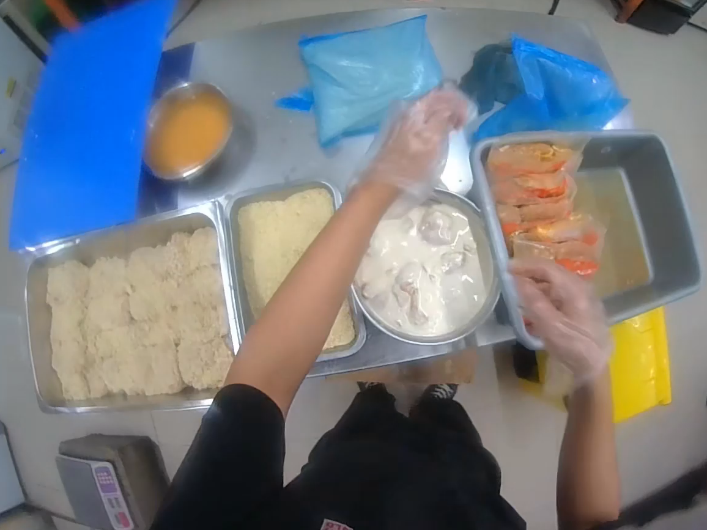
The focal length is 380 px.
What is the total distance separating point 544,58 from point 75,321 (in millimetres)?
1015

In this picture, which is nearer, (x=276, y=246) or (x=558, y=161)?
(x=558, y=161)

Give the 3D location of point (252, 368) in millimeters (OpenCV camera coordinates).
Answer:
(-100, 100, 352)

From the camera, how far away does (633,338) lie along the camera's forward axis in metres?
0.825

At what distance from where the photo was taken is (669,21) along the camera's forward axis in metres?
1.495

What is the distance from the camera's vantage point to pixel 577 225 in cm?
56.0

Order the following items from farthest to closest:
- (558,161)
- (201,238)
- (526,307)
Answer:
(201,238) → (558,161) → (526,307)

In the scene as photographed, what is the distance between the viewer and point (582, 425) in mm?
335

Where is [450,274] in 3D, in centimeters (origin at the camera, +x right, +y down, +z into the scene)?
(14.8, 1.5, 56.4)

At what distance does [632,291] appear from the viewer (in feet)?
2.084

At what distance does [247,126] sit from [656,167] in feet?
3.027

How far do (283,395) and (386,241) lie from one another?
286 mm

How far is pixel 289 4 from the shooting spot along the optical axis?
69.33 inches

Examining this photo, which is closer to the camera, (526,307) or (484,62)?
(526,307)

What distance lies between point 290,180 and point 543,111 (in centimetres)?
49.0

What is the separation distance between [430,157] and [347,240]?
0.380ft

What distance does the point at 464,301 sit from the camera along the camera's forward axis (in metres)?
0.560

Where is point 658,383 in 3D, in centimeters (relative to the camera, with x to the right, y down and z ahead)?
(90.9, 37.4, 82.7)

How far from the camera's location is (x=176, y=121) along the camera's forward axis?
619 millimetres

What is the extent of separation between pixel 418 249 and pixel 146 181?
0.564m

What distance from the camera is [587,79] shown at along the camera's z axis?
0.538m

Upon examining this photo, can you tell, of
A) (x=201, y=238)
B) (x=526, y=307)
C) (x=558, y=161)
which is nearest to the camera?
(x=526, y=307)
